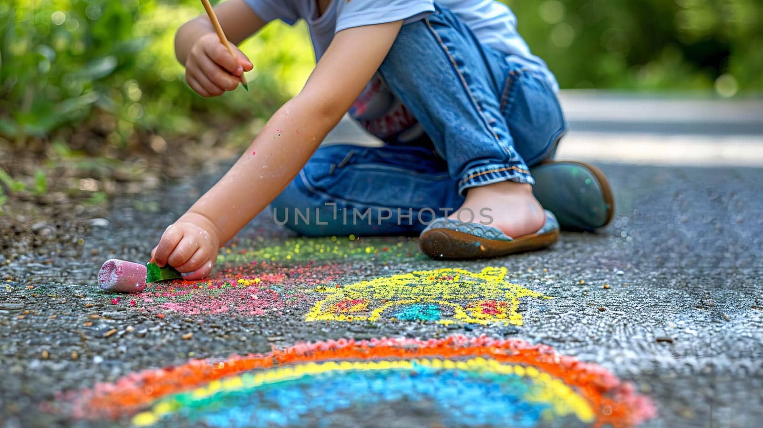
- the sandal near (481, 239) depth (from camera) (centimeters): 121
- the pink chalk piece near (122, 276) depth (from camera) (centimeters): 108
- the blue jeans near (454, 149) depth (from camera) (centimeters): 127
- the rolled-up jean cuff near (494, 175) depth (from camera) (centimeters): 126
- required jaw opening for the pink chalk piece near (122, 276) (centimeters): 3
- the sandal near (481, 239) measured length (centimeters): 14
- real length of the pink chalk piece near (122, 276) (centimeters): 4
